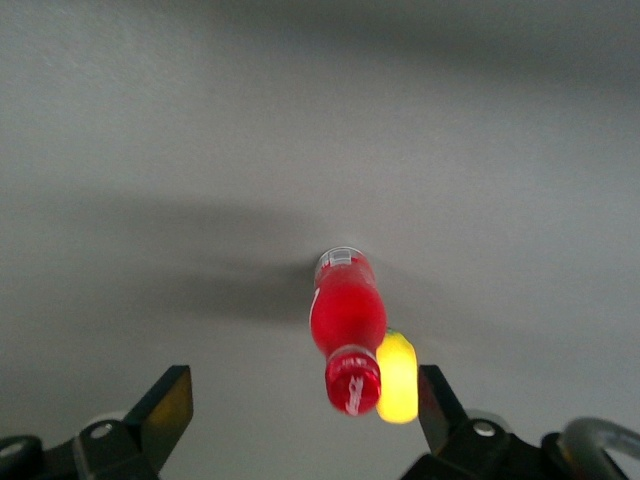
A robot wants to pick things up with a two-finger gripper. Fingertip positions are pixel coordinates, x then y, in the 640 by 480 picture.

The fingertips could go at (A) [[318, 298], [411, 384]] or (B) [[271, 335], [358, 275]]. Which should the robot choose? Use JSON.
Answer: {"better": "A", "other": "misses"}

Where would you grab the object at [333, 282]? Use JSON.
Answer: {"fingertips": [[302, 351], [396, 338]]}

